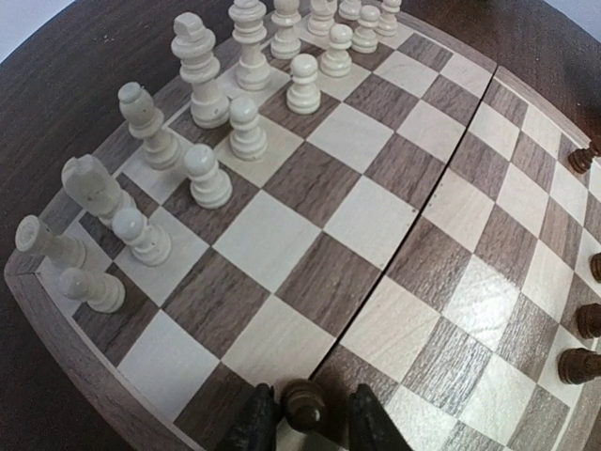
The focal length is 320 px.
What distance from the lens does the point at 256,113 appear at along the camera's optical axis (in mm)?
111

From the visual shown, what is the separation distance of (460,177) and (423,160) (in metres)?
0.020

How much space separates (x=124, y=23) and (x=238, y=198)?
23.5 centimetres

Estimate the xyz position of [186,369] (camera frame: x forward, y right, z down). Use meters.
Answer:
(0.100, -0.044, 0.048)

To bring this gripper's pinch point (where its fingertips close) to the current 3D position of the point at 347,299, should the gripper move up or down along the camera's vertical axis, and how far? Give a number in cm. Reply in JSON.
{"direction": "up", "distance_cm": 3.0}

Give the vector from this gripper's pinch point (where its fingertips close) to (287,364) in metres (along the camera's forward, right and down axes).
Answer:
(0.010, -0.008, -0.008)

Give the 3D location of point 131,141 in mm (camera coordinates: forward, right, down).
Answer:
(132, -85, -45)

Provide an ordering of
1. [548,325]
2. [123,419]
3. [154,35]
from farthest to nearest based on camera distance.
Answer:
1. [154,35]
2. [548,325]
3. [123,419]

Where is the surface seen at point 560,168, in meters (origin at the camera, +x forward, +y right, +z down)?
(0.143, 0.147, -0.039)

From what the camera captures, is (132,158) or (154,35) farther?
(154,35)

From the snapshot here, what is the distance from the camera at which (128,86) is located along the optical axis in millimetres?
91

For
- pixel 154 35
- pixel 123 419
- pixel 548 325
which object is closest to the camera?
pixel 123 419

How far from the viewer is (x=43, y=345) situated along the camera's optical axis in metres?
0.117

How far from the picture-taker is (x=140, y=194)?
0.401ft

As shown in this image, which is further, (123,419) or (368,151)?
(368,151)

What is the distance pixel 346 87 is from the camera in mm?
148

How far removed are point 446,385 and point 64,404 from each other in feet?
0.576

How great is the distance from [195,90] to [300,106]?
4.7cm

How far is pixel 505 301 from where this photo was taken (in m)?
0.115

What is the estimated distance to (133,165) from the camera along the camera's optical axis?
0.127m

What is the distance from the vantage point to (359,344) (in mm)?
106

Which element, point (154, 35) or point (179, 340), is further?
point (154, 35)

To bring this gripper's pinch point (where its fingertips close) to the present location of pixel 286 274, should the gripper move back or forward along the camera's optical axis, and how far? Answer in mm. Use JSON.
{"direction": "forward", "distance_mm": 21}

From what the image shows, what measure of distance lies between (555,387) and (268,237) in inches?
5.72

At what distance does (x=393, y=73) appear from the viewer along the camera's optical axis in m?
0.155

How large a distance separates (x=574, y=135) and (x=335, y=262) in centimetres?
19.0

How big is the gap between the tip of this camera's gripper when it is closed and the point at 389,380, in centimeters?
2.9
